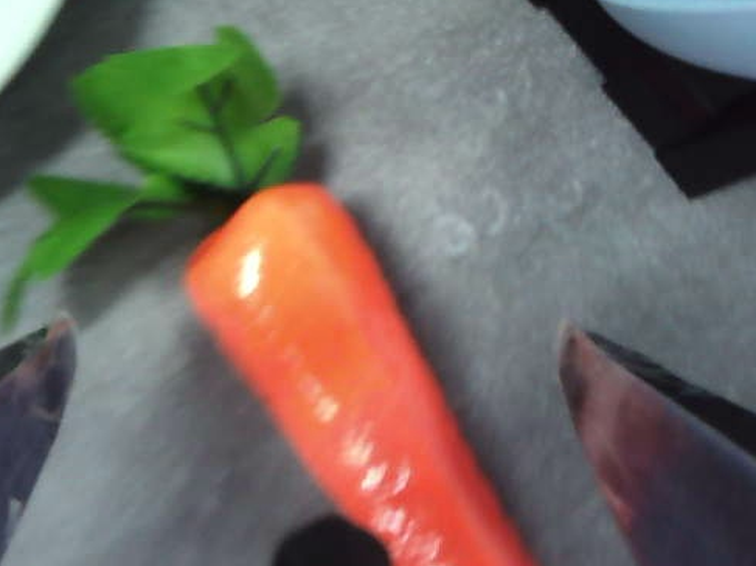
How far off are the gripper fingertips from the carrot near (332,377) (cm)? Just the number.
1.5
